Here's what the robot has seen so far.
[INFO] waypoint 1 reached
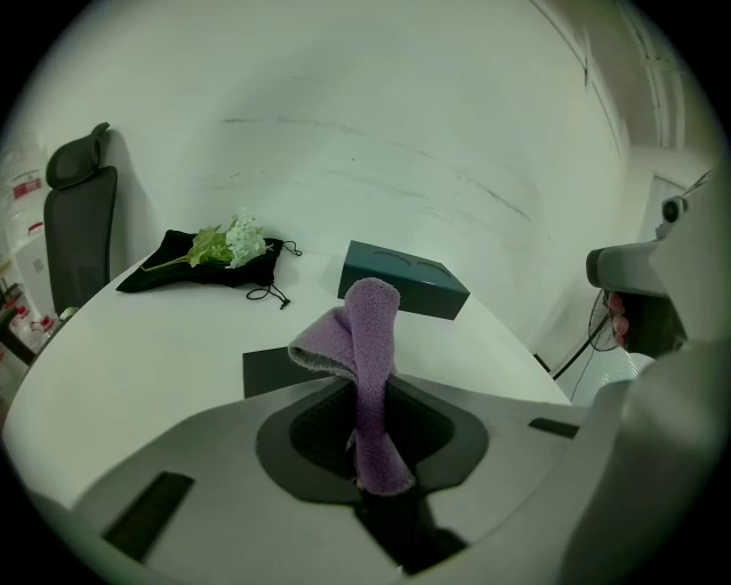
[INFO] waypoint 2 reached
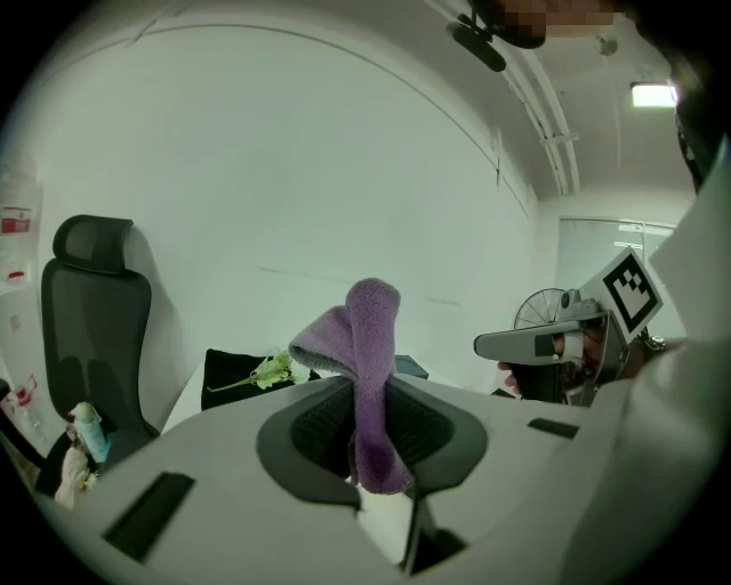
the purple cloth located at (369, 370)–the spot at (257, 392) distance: 439 mm.
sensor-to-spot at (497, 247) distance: 1068 mm.
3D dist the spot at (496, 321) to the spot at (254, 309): 1662 mm.
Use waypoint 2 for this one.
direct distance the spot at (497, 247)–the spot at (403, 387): 1405 mm.
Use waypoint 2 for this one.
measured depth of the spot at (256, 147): 398 mm.
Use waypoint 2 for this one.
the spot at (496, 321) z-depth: 1261 mm.
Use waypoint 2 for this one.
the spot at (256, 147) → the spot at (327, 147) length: 236 mm.
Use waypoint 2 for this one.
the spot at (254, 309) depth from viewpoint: 499 mm.
